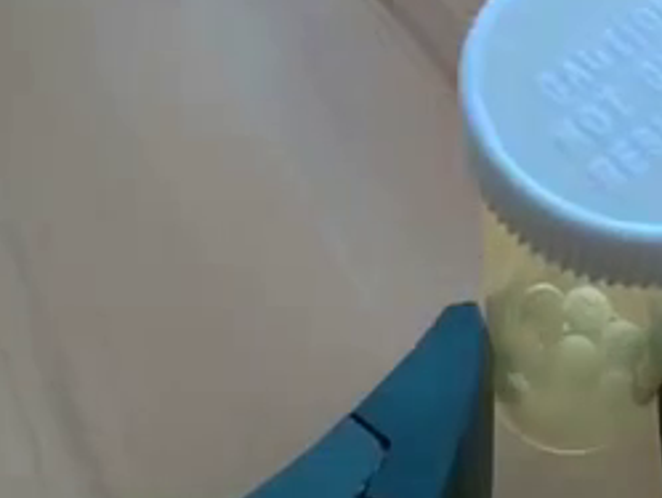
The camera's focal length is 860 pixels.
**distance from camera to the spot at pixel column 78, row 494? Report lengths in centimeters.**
13.2 centimeters.

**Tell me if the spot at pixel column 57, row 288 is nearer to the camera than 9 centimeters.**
No.

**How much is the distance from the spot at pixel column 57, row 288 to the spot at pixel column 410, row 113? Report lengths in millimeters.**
65 millimeters.

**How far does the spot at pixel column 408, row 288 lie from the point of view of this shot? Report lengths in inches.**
5.4 inches.

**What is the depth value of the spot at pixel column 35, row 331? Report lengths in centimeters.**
14.7 centimeters.

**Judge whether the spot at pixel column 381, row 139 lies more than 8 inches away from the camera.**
No.

